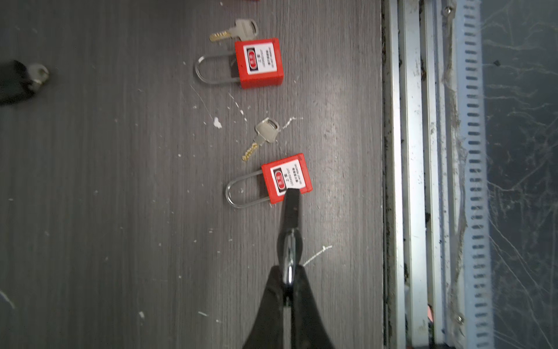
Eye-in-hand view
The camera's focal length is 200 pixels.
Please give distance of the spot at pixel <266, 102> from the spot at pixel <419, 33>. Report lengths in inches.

about 8.5 in

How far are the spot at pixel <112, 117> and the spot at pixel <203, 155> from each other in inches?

about 3.8 in

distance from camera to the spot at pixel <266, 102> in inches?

about 8.5 in

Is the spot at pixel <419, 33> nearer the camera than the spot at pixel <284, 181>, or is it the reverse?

the spot at pixel <284, 181>

